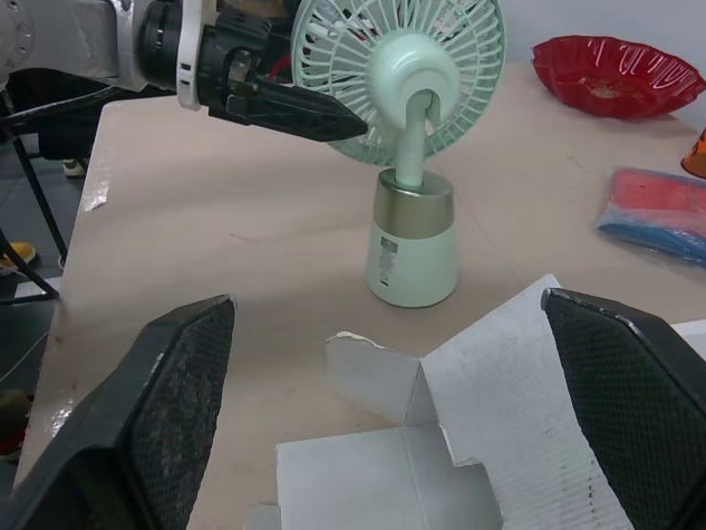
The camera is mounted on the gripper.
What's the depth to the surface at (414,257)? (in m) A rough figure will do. It's roughly 0.33 m from the lens.
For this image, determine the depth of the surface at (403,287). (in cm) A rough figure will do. Roughly 35 cm from the viewpoint.
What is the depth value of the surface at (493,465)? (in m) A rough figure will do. I'd say 0.18 m.
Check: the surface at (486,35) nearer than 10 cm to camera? No.
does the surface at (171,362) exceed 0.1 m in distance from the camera No.
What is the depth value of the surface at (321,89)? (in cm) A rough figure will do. Around 27 cm.
